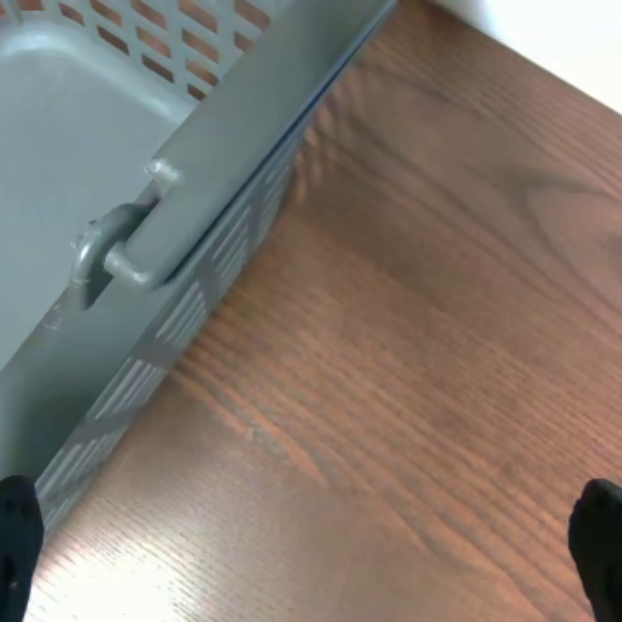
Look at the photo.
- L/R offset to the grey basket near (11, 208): left by 0.197 m
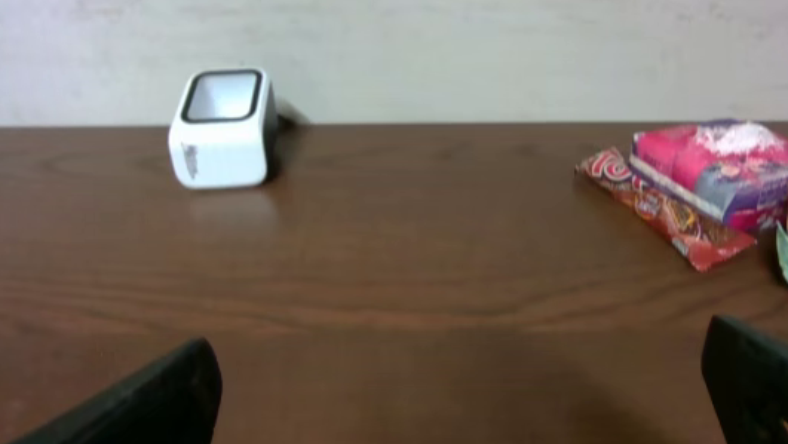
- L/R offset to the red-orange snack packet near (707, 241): right by 0.201 m
